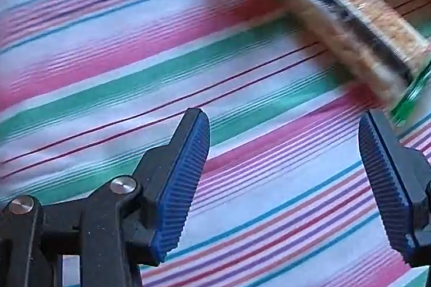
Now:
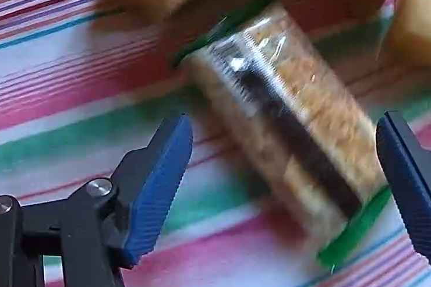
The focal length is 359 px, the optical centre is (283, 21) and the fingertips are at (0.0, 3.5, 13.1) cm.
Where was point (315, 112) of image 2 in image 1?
[372, 18]
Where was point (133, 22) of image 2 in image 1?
out of view
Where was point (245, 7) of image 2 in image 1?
out of view
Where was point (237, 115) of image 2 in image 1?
[324, 22]
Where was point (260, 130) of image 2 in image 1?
[341, 29]
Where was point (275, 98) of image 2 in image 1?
[346, 9]
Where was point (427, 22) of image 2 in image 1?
out of view
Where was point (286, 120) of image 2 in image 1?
[356, 22]
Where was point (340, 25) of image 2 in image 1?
out of view
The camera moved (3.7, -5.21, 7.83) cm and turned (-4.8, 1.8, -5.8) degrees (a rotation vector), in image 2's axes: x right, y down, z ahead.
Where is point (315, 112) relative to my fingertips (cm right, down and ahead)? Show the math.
In image 1: (372, 18)
Lens distortion: small
Corrected for the turn = (372, 18) rotated by (4.8, -1.8, 5.8) degrees = (362, -4)
Disparity in y = -4 - 112 = -116 px
Pixels from centre = -4 - 21 = -25 px
Depth = (focal length * move down - pixels from centre * move ahead) / disparity = (359 * (-5.21) - (-25) * 7.83) / (-116) = (-1870.39 - (-195.75)) / (-116) = -1674.64 / (-116) = 14.4 cm
Right of the camera: about 1.3 cm
Down from the camera: about 3.8 cm
From the fingertips = (right, down, depth) - fingertips = (1.3, 3.8, 14.4) - (0.0, 3.5, 13.1) = (1.3, 0.3, 1.3) cm
Between the fingers? maybe
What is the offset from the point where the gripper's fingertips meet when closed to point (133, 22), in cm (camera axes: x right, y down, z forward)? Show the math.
In image 1: out of view, so can't triangulate
Estimated depth: about 16.0 cm
Right of the camera: about -7.1 cm
Down from the camera: about 0.1 cm
From the fingertips = (right, down, depth) - fingertips = (-7.1, 0.1, 16.0) - (0.0, 3.5, 13.1) = (-7.1, -3.4, 2.9) cm
Between the fingers? no
